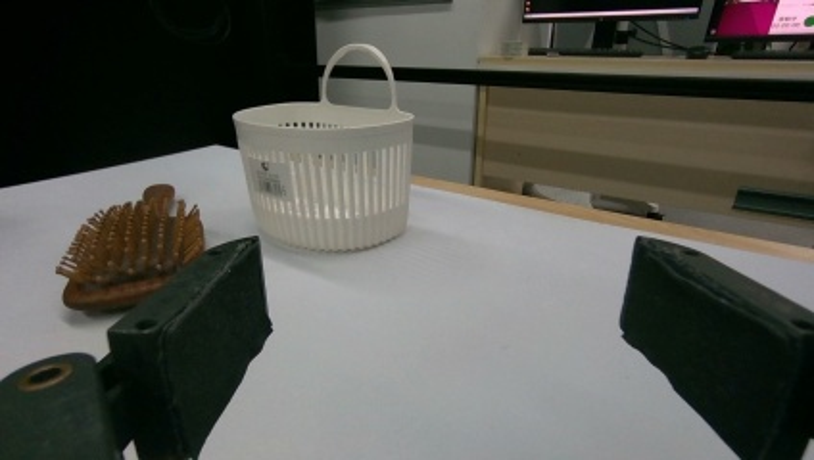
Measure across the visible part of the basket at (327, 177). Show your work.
Actual size ≈ 13.8 cm
Opposite edges: (245, 174), (411, 132)
Apparent size = √((411 − 245)² + (174 − 132)²) = 171 px
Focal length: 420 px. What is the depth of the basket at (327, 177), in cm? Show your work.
Depth = focal length × actual size ÷ apparent size = 420 × 13.8 ÷ 171 = 33.9 cm
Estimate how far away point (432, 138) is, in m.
1.600
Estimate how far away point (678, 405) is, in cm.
19.2
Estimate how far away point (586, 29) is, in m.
1.848
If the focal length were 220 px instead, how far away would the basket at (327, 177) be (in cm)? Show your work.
Depth = focal length × actual size ÷ apparent size = 220 × 13.8 ÷ 171 = 17.8 cm
